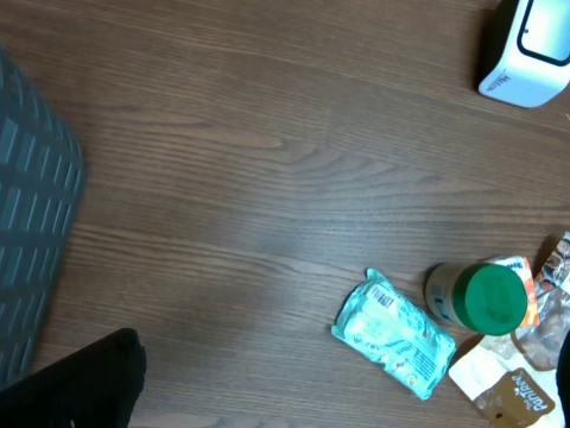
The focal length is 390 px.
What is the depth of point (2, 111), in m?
0.220
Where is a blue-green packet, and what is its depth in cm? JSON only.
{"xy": [382, 326], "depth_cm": 39.0}
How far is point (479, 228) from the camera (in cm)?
45.2
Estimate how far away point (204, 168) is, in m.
0.394
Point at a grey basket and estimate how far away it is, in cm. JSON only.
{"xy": [18, 172], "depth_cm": 24.8}
